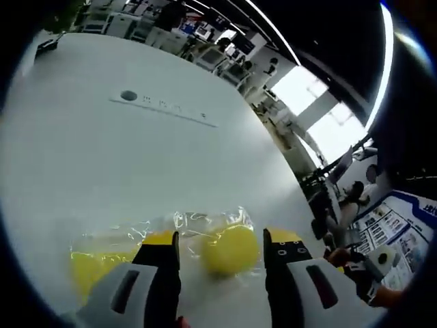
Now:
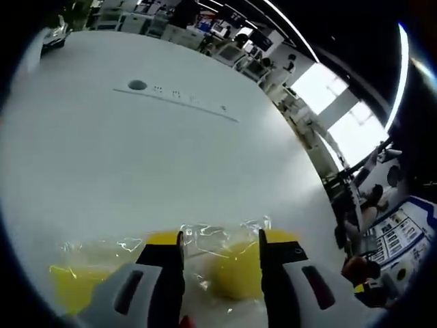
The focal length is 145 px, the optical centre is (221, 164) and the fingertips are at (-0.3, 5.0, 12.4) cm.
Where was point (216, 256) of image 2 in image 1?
[206, 236]
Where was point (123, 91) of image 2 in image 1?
[116, 101]
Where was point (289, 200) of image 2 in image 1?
[264, 195]
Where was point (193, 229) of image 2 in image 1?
[183, 215]
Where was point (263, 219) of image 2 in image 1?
[238, 209]
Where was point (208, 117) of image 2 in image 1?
[191, 125]
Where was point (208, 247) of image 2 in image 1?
[196, 228]
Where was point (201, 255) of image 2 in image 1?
[193, 237]
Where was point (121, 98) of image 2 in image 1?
[113, 107]
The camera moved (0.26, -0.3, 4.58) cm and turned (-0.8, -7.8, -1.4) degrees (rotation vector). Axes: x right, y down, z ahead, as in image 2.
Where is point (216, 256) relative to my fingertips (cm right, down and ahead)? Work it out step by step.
Match in image 1: (206, 236)
Lens distortion: too large to triangulate
Estimated depth ≈ 14.3 cm
Right of the camera ≈ -0.6 cm
Down from the camera ≈ 10.7 cm
Offset = (right, down, depth) - fingertips = (-0.6, 10.7, 14.3) - (-0.3, 5.0, 12.4) = (-0.3, 5.7, 1.9) cm
Between the fingers? no
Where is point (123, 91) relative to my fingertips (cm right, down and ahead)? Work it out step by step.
Match in image 1: (116, 101)
Lens distortion: too large to triangulate
Estimated depth ≈ 19.4 cm
Right of the camera ≈ -17.9 cm
Down from the camera ≈ -13.4 cm
Offset = (right, down, depth) - fingertips = (-17.9, -13.4, 19.4) - (-0.3, 5.0, 12.4) = (-17.6, -18.4, 7.0) cm
Between the fingers? no
